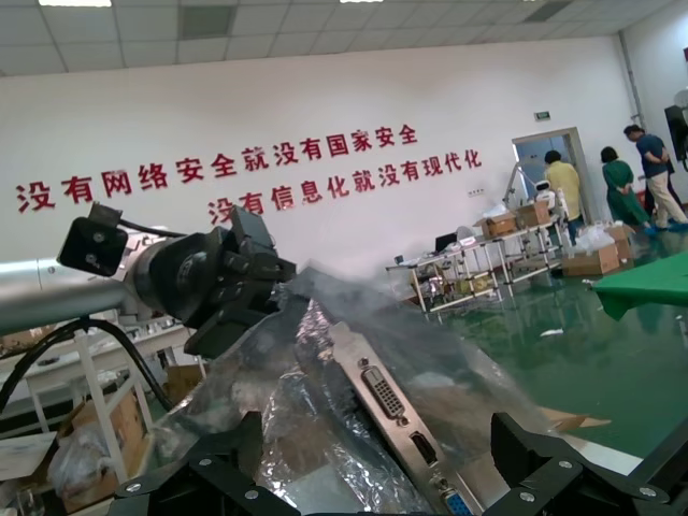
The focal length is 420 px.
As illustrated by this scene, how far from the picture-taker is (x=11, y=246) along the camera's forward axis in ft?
12.861

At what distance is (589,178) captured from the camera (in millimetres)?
6265

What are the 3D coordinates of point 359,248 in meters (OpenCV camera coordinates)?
(0.160, -0.140, 5.117)

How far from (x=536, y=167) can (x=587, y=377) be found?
434.8cm

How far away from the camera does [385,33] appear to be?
5015 millimetres

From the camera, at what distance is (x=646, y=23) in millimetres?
6087

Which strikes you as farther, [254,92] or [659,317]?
[254,92]

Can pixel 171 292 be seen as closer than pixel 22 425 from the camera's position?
Yes

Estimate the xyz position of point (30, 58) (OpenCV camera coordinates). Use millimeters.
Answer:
(-2913, -1864, 3844)

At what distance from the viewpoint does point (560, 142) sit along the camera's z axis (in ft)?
20.397

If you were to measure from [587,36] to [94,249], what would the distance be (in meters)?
8.000

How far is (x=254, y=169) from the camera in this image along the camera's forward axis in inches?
187.62

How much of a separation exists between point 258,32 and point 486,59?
3259mm

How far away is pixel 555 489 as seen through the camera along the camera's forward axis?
10.4cm

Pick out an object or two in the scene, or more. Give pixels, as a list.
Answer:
- graphics card [403,413]

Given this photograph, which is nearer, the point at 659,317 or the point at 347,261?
the point at 659,317

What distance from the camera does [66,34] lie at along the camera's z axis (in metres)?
3.677

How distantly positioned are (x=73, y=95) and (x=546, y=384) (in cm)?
490.6
